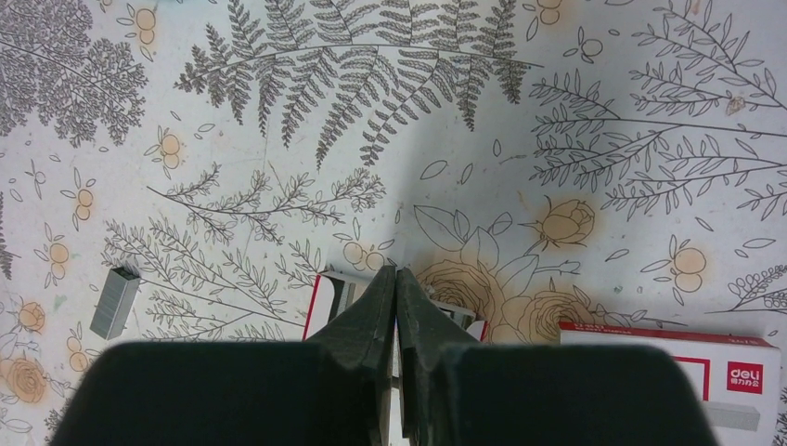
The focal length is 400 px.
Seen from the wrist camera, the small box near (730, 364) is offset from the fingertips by 11.4 cm right.
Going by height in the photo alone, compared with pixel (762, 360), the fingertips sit higher.
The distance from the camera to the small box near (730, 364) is 13.4 cm.
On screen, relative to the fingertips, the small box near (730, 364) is lower.
